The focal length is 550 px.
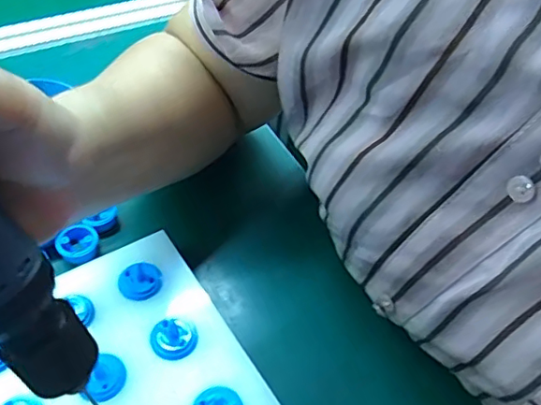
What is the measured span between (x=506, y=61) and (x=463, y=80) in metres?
0.020

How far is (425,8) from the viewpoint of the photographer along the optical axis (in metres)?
0.229

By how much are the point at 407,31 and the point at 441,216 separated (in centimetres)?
8.4

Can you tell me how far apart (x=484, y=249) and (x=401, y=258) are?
4.6cm

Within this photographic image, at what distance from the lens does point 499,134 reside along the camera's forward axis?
22.0 cm

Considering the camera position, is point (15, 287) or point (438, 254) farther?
point (438, 254)

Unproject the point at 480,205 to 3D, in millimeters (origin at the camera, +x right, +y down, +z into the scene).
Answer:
(91, 1, 240)

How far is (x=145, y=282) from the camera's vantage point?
1.079ft

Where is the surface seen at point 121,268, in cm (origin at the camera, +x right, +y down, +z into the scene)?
(-9.4, 4.2, 34.0)

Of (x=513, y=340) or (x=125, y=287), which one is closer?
(x=513, y=340)

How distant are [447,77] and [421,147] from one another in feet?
0.108

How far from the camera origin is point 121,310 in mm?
321

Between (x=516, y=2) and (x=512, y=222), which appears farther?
(x=512, y=222)

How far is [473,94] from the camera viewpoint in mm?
225

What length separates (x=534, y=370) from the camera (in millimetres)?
233

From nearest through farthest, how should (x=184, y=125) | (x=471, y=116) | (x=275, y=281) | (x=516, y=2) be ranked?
(x=516, y=2), (x=471, y=116), (x=184, y=125), (x=275, y=281)

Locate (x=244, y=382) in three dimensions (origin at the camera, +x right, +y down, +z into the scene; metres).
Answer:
(-0.014, 0.099, 0.300)

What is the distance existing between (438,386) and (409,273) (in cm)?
9.0

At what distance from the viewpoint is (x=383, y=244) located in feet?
0.935

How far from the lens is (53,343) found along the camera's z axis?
0.678 feet

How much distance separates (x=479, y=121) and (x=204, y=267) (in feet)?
0.688

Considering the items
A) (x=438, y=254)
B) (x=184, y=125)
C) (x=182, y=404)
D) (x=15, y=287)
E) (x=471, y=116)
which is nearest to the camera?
(x=15, y=287)

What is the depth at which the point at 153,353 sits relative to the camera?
0.305 meters
